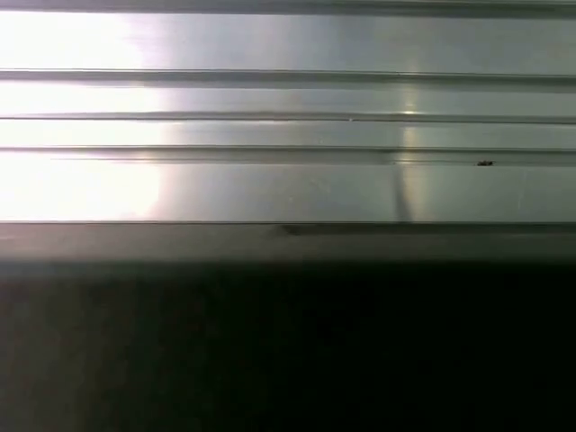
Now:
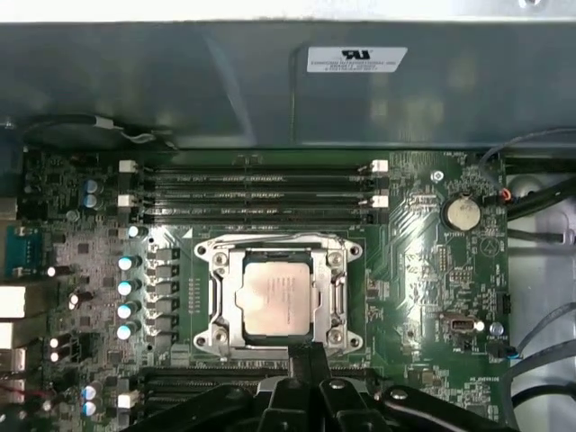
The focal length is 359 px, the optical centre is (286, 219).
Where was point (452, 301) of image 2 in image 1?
out of view
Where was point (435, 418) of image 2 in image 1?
on the gripper
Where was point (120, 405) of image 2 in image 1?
out of view
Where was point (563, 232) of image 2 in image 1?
out of view
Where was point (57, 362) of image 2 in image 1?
out of view
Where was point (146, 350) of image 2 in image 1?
out of view
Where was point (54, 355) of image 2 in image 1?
out of view
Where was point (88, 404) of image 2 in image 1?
out of view
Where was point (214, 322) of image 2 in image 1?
out of view
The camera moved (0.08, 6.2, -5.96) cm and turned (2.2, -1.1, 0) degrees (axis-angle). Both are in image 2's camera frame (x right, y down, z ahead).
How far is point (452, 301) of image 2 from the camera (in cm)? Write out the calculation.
Match in image 1: out of view, so can't triangulate
Depth ≈ 21.9 cm
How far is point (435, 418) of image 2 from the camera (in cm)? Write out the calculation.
Match in image 1: it moves with the camera, so can't triangulate
Depth ≈ 9.8 cm
